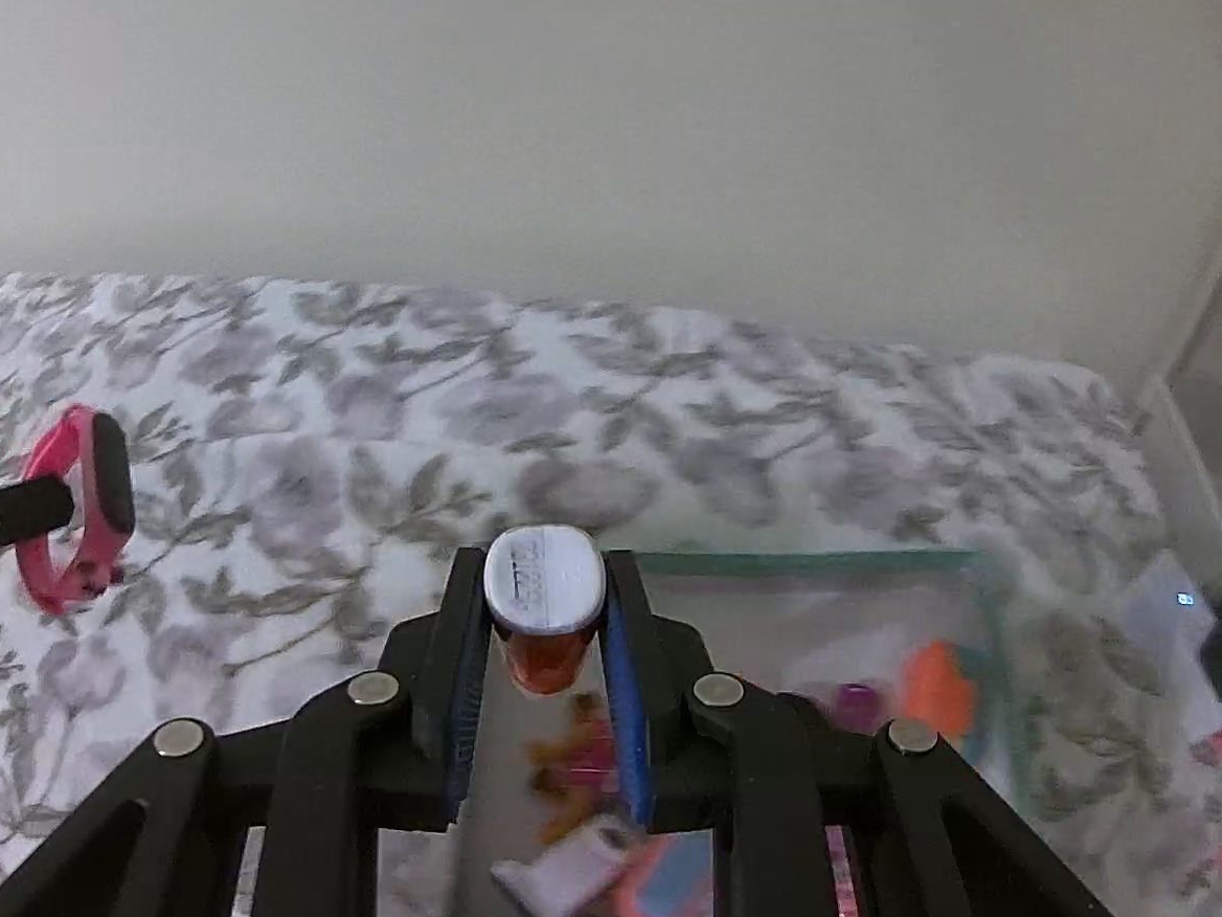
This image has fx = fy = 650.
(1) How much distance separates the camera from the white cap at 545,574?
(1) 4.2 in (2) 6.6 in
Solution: (1) 4.2 in
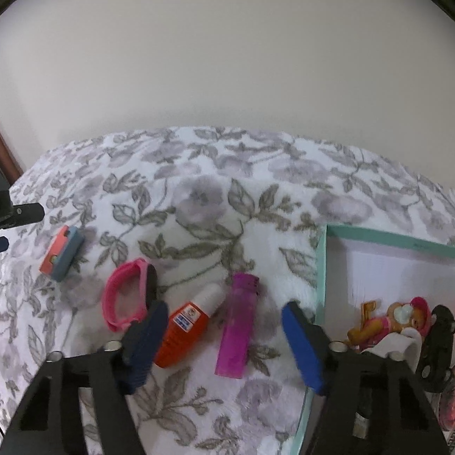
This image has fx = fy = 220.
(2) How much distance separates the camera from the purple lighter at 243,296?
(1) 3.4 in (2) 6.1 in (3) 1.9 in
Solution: (2) 6.1 in
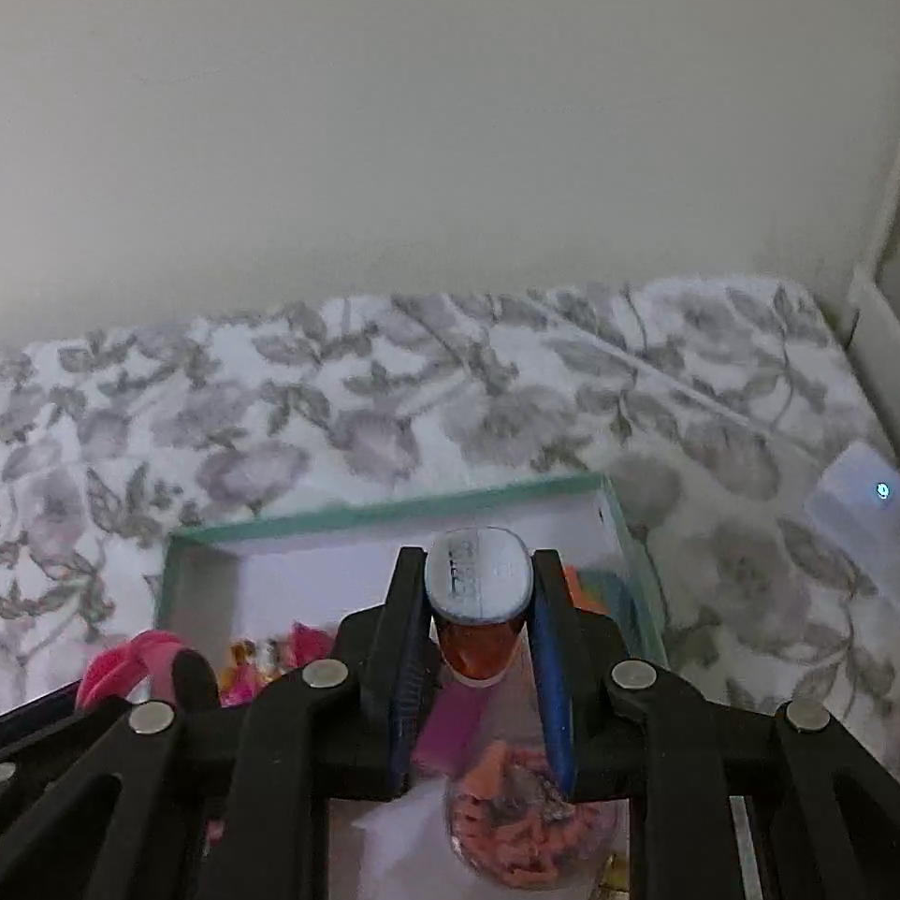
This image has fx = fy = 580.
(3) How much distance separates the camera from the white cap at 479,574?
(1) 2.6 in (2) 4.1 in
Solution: (2) 4.1 in
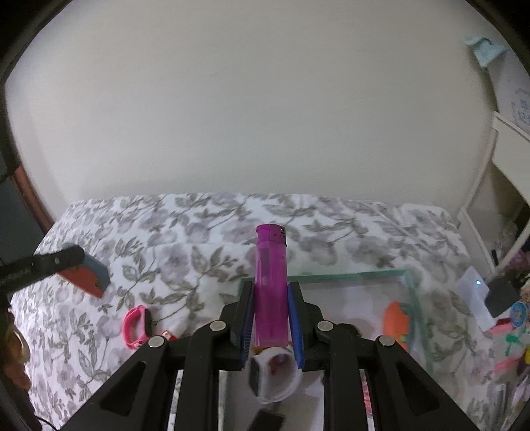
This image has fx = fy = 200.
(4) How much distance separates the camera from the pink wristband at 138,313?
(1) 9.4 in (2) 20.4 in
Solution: (1) 9.4 in
